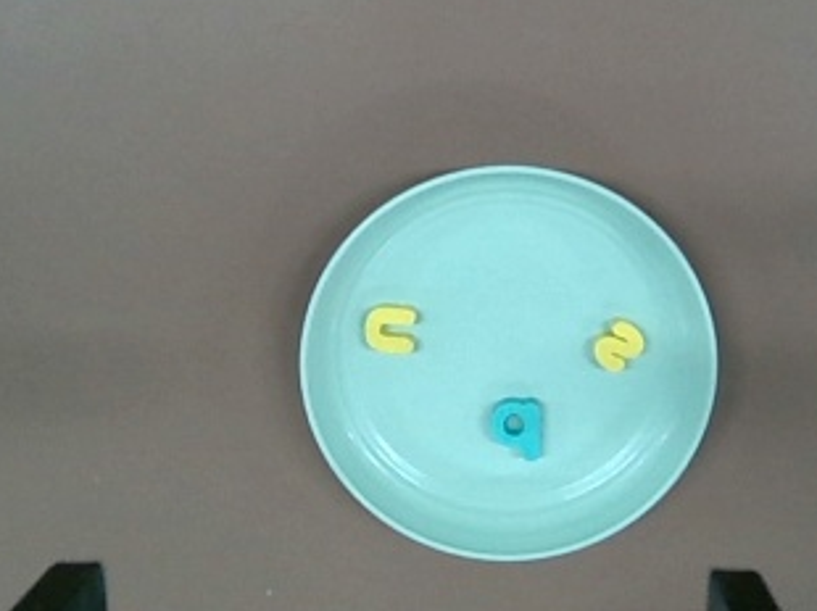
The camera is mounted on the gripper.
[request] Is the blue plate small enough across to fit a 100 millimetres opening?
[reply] No
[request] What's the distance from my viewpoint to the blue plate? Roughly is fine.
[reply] 505 millimetres
